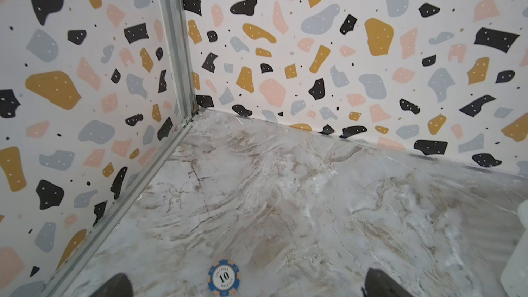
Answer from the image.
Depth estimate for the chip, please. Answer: 291 millimetres
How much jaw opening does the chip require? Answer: 38 millimetres
